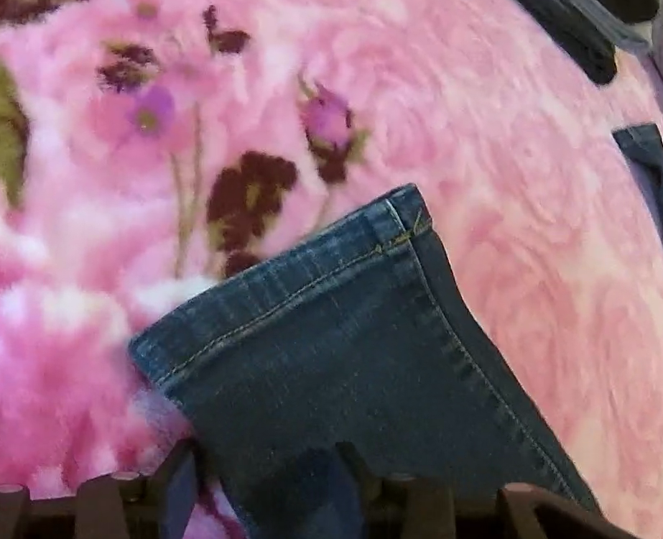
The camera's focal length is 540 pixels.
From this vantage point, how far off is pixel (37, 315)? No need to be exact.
Its depth is about 14 cm.
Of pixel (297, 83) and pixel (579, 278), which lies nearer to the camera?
Pixel (297, 83), it seems.
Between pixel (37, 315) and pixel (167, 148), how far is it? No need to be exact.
Roughly 8 cm.
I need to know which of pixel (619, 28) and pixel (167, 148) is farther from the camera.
That's pixel (619, 28).
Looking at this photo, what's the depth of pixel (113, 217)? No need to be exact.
About 17 cm from the camera.
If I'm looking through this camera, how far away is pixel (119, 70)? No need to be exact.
That's 19 cm.
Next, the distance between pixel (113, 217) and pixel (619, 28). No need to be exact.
About 50 cm, straight-line.
